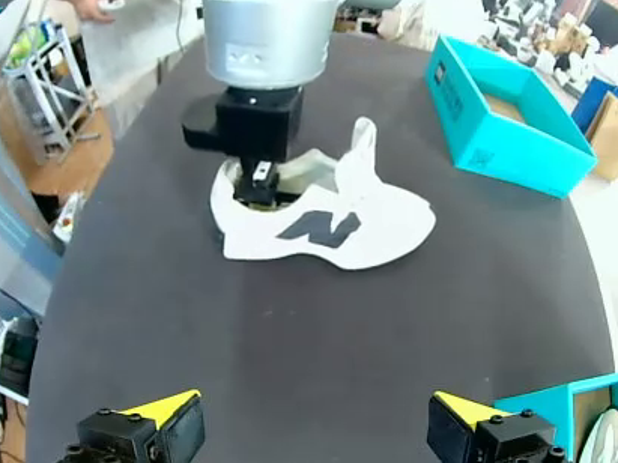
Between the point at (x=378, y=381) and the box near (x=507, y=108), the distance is 32 in.
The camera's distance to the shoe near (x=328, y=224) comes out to 15 in.
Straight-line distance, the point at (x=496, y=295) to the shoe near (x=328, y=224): 11 in.
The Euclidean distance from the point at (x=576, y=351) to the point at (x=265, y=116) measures 22 in.
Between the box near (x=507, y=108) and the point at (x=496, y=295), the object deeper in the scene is the box near (x=507, y=108).
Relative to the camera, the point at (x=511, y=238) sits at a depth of 18 in.
